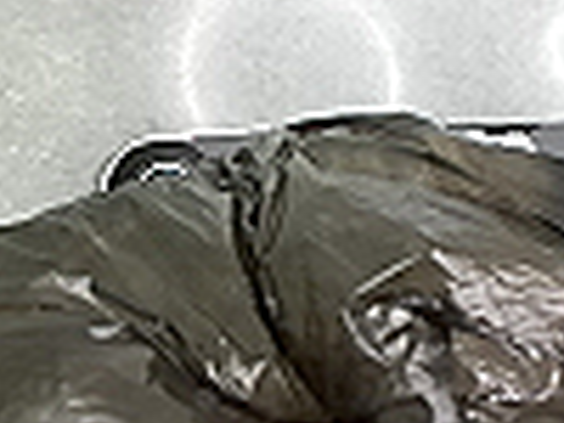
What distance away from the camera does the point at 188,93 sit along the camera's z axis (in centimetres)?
74.8

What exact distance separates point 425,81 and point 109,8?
1.646 ft

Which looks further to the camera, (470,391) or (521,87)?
(521,87)

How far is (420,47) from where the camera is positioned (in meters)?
0.84

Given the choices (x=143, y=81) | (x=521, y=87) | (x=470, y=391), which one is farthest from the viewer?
(x=521, y=87)

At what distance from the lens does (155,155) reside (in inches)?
18.55

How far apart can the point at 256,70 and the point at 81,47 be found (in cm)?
24.8

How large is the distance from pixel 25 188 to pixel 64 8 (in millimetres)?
259

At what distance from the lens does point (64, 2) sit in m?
0.72

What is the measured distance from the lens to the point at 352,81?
0.81m

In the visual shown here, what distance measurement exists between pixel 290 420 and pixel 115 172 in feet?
1.26

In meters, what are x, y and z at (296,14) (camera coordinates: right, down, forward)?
(0.022, -0.311, 0.795)

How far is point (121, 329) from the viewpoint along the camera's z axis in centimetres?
12.4

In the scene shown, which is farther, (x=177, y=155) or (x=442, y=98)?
(x=442, y=98)

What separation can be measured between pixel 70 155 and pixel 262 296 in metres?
0.65

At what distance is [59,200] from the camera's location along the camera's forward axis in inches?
27.41

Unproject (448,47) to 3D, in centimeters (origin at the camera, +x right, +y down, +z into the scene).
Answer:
(28.2, -27.8, 85.1)

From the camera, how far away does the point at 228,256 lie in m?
0.14

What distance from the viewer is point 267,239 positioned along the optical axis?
13.7cm

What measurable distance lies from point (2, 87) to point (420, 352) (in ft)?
2.41

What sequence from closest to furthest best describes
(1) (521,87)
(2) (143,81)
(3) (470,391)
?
(3) (470,391), (2) (143,81), (1) (521,87)

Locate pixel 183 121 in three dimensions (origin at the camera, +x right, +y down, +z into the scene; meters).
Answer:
(-0.142, -0.131, 0.742)

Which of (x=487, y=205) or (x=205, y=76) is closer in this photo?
(x=487, y=205)
